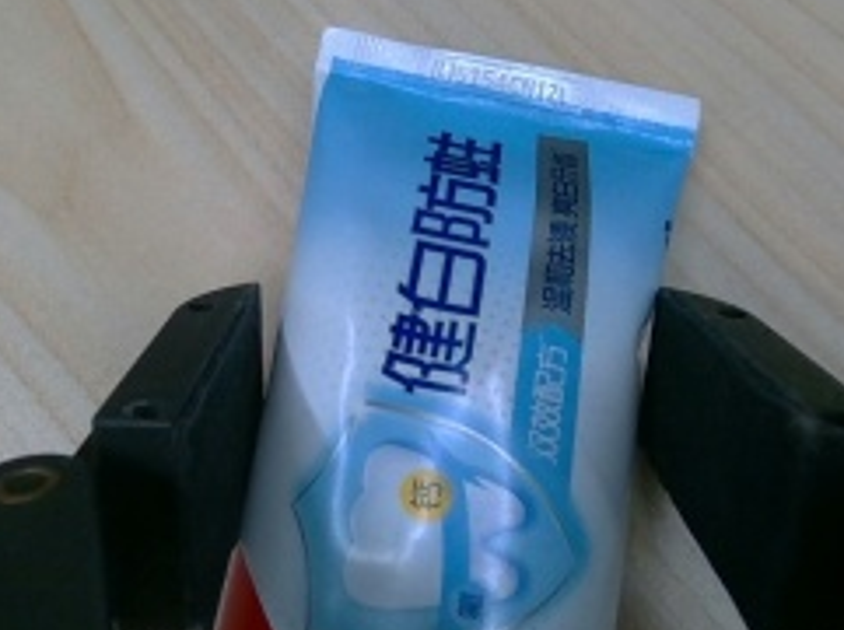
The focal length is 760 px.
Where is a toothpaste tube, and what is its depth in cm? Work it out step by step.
Position in the image: (429, 554)
Opposite edges: (274, 367), (630, 424)
Apparent size = √((630 - 274)² + (424 - 367)²) = 361 px
True size ≈ 4.0 cm
Distance = focal length × true size / apparent size = 760 × 4.0 / 361 = 8.4 cm
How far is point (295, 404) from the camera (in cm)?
8.2
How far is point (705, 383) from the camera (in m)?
0.08
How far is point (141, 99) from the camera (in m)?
0.13
